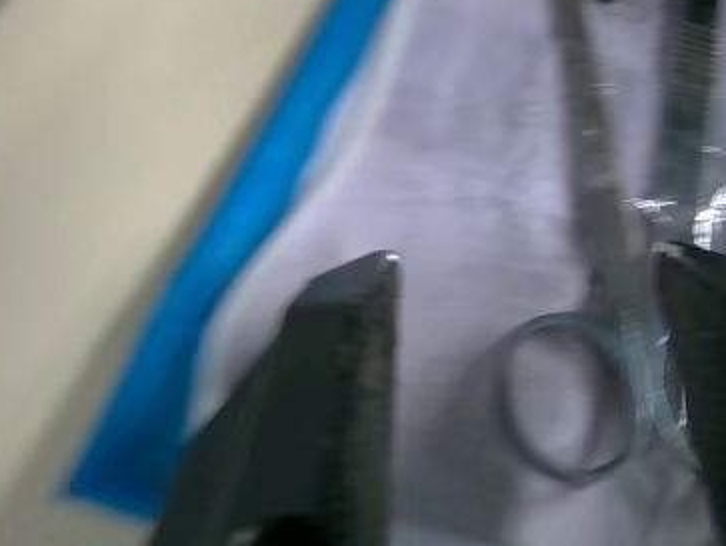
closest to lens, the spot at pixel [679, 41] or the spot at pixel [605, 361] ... The spot at pixel [605, 361].
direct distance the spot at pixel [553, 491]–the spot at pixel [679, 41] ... 9 cm.
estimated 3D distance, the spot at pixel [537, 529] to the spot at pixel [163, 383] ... 6 cm.
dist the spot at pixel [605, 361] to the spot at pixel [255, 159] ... 7 cm.
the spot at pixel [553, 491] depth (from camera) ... 11 cm.
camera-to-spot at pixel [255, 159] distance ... 14 cm.
